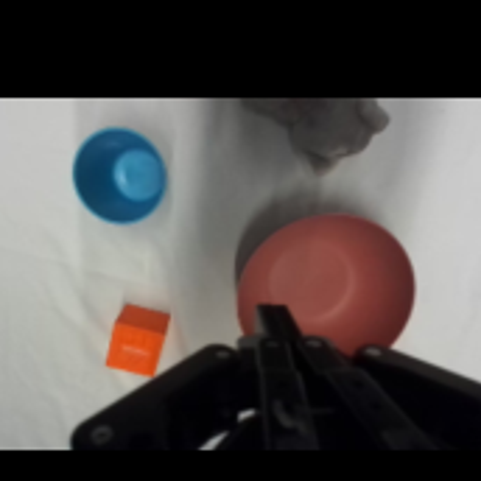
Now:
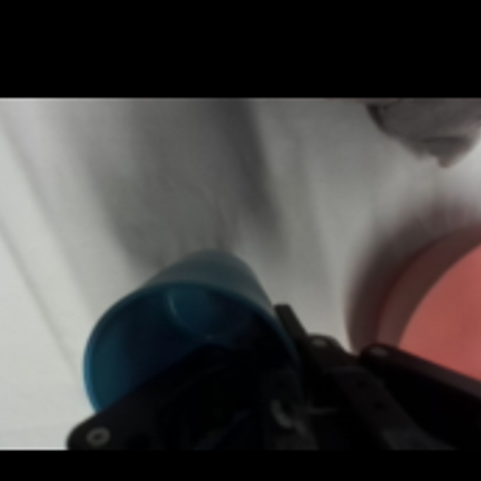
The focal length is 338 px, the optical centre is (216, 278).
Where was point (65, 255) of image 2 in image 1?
[81, 137]
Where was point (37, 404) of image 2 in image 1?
[22, 229]
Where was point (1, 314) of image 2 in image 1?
[24, 158]
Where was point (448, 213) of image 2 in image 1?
[319, 208]
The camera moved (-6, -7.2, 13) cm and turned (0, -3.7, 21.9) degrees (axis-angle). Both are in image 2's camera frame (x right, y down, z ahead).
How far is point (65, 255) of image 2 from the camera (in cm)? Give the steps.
Match in image 1: (81, 137)
Lens distortion: small
With the camera's turn undone = (81, 137) rotated by (0, 3.7, -21.9) degrees = (64, 196)
Parallax in y = 196 - 255 = -59 px
Pixels from centre = 196 - 278 = -82 px
Depth = (focal length * move down - pixels from centre * move ahead) / parallax = (338 * (-7.2) - (-82) * 13) / (-59) = (-2433.6 - (-1066)) / (-59) = -1367.6 / (-59) = 23.2 cm
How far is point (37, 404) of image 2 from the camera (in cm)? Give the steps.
Match in image 1: (22, 229)
Lens distortion: small
With the camera's turn undone = (22, 229) rotated by (0, 3.7, -21.9) degrees = (46, 300)
Parallax in y = 300 - 404 = -104 px
Pixels from centre = 300 - 278 = 22 px
Depth = (focal length * move down - pixels from centre * move ahead) / parallax = (338 * (-7.2) - 22 * 13) / (-104) = (-2433.6 - 286) / (-104) = -2719.6 / (-104) = 26.1 cm
